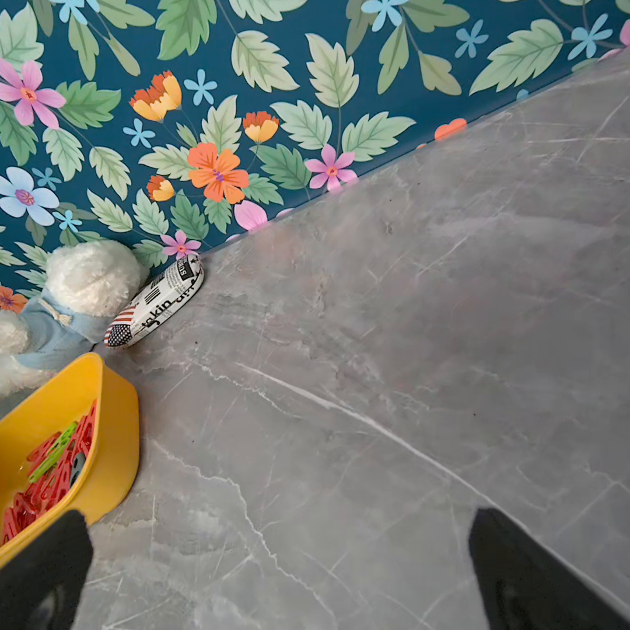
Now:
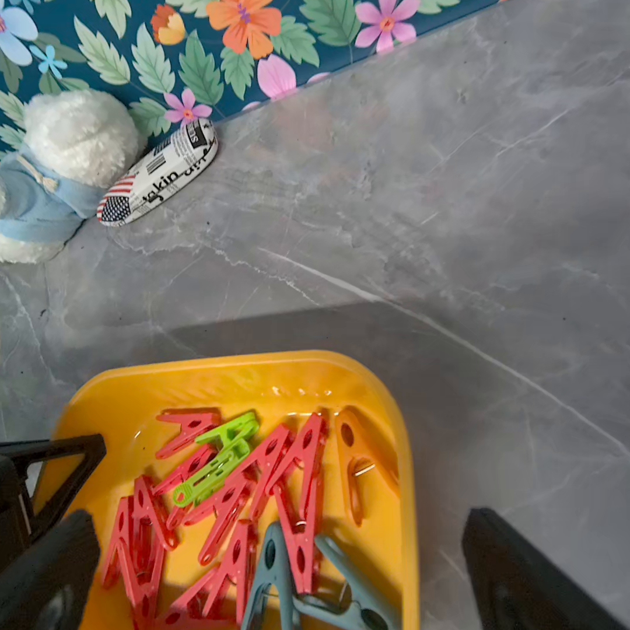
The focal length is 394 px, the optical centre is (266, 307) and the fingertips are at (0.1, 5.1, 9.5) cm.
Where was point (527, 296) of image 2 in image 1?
[445, 396]
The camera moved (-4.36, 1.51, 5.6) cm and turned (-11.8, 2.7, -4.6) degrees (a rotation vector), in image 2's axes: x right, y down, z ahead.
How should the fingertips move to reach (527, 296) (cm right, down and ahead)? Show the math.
Match in image 1: (445, 396)
Lens distortion: small
Without the rotation = (445, 396) rotated by (11.8, -2.7, 4.6) degrees = (414, 325)
Parallax in x = 414 - 527 = -113 px
Pixels from centre = 414 - 266 = 148 px
Depth = (focal length * move right - pixels from centre * move ahead) / parallax = (394 * (-4.36) - 148 * 5.6) / (-113) = (-1717.84 - 828.8) / (-113) = -2546.64 / (-113) = 22.5 cm
Right of the camera = (x - centre x) * depth / focal length = (527 - 266) * 22.5 / 394 = 14.9 cm
Down from the camera = (y - centre y) * depth / focal length = (296 - 307) * 22.5 / 394 = -0.6 cm
From the fingertips = (right, down, depth) - fingertips = (14.9, -0.6, 22.5) - (0.1, 5.1, 9.5) = (14.8, -5.7, 13.0) cm
Between the fingers? no
